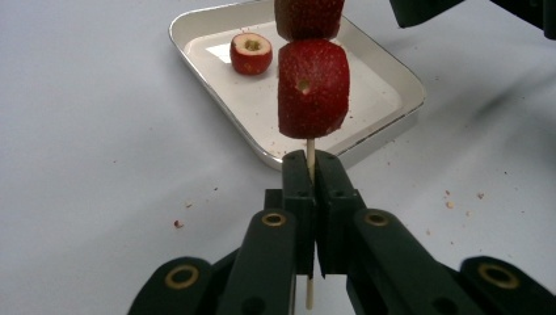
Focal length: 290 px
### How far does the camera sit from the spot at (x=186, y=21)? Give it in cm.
20.3 cm

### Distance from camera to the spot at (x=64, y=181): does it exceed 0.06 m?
Yes

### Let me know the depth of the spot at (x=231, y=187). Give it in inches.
6.0 in

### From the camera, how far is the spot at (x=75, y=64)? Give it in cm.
17.8 cm

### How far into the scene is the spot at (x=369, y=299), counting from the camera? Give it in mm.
64 mm

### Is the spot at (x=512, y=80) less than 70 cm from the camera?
Yes

